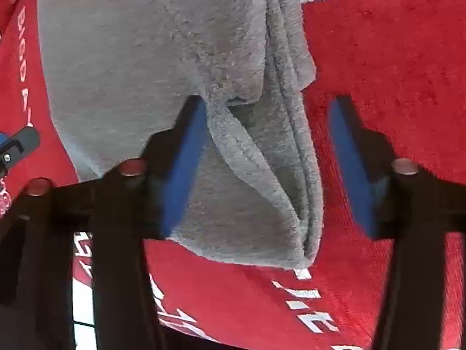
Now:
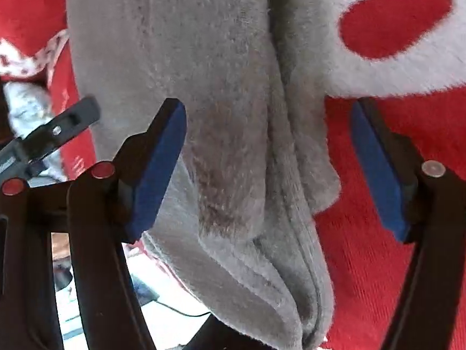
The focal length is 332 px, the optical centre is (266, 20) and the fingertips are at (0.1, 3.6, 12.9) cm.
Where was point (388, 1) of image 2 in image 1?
out of view
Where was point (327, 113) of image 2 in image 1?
[303, 18]
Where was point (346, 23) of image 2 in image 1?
out of view
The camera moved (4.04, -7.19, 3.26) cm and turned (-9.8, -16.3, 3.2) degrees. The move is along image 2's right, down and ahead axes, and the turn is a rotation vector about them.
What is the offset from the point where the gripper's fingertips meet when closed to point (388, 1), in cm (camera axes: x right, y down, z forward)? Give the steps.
In image 1: out of view, so can't triangulate
Depth by eye ≈ 10.9 cm
Right of the camera ≈ 4.2 cm
Down from the camera ≈ -0.7 cm
From the fingertips = (right, down, depth) - fingertips = (4.2, -0.7, 10.9) - (0.1, 3.6, 12.9) = (4.1, -4.3, -2.0) cm
Would the fingertips close on that exact spot? no
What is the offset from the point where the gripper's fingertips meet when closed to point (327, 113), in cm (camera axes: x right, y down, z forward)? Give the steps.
In image 1: (303, 18)
Lens distortion: small
Without the rotation = (303, 18) rotated by (9.8, 16.3, -3.2) degrees = (404, -47)
Disparity in y = -47 - 113 = -160 px
Pixels from centre = -47 - 20 = -67 px
Depth = (focal length * move down - pixels from centre * move ahead) / disparity = (332 * (-7.19) - (-67) * 3.26) / (-160) = (-2387.08 - (-218.42)) / (-160) = -2168.66 / (-160) = 13.6 cm
Right of the camera = (x - centre x) * depth / focal length = (327 - 266) * 13.6 / 332 = 2.5 cm
Down from the camera = (y - centre y) * depth / focal length = (113 - 20) * 13.6 / 332 = 3.8 cm
From the fingertips = (right, down, depth) - fingertips = (2.5, 3.8, 13.6) - (0.1, 3.6, 12.9) = (2.4, 0.2, 0.7) cm
Would the fingertips close on that exact spot? maybe
